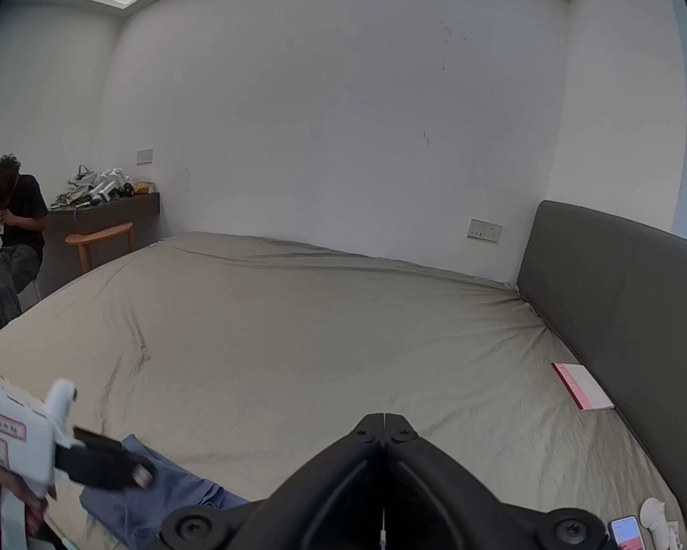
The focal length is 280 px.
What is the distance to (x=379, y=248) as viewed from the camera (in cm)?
142.0

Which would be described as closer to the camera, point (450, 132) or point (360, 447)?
point (360, 447)

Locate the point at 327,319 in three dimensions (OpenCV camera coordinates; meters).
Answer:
(-0.049, 0.131, 0.807)

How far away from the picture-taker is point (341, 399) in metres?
0.516

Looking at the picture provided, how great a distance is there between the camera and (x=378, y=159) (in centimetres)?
127.6

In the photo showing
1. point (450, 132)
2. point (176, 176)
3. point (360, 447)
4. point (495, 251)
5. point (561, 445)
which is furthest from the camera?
point (176, 176)

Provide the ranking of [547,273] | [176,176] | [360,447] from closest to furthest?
1. [360,447]
2. [547,273]
3. [176,176]

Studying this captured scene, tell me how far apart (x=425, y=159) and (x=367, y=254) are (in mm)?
567

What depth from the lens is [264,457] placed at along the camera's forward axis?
37.3cm

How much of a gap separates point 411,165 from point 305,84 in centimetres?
70.3

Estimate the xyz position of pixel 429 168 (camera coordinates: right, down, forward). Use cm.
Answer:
(40.4, -52.7, 124.0)

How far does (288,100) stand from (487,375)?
149.5cm

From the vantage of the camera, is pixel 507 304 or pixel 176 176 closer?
pixel 507 304

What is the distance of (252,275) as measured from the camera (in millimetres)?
1055

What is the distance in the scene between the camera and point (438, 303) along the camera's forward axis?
39.26 inches

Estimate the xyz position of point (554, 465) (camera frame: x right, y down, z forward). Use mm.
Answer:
(395, 366, 328)

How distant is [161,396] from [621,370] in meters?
1.136

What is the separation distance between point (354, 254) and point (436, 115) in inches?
32.14

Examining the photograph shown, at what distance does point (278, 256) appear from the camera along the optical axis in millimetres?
1282

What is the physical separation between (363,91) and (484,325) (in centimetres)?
120.3

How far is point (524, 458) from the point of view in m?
0.360

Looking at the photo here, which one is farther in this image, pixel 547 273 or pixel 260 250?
pixel 260 250

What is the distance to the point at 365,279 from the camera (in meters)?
1.135
